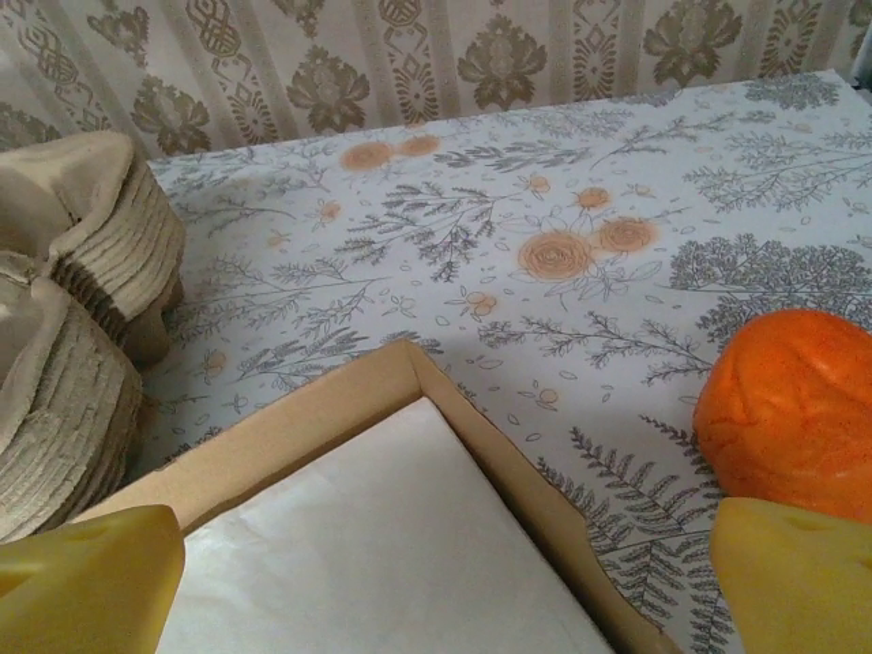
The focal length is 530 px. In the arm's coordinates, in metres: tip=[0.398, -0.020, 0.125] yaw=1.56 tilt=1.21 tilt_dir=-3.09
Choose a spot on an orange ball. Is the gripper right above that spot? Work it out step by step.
Orange ball: pixel (790, 409)
Spot straight below the gripper: (491, 646)
Gap right in the image ≈ 0.098 m
Gap up in the image ≈ 0.053 m
Image right, in the arm's axes = (cos(yaw), sin(yaw)) = (cos(1.56), sin(1.56)) = (0.011, 1.000)
Image up, in the arm's axes = (-sin(yaw), cos(yaw)) = (-1.000, 0.011)
Move = gap right × image right + gap up × image up = 0.098 × (0.011, 1.000) + 0.053 × (-1.000, 0.011) = (-0.052, 0.099) m
Goal = tip + move = (0.398, -0.020) + (-0.052, 0.099) = (0.346, 0.079) m
Length of the move = √((-0.052)² + 0.099²) = 0.112 m
Lined up (within 0.02 m)? 0.112 ≥ 0.02, so no
